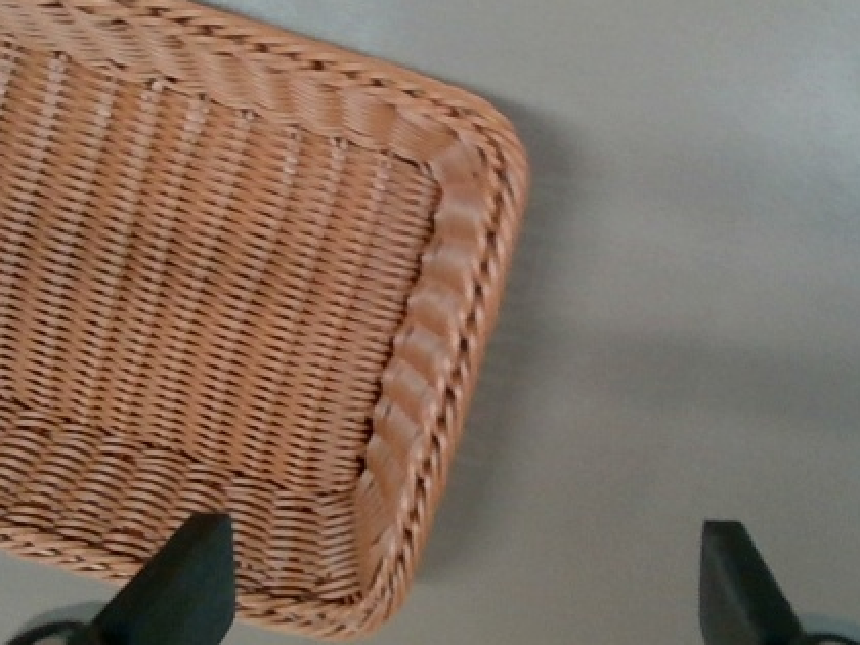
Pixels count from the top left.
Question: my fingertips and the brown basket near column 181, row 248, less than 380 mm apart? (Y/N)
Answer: Y.

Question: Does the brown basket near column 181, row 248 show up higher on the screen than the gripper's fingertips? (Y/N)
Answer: Y.

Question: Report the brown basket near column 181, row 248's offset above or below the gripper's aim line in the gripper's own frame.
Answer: 50 mm up.

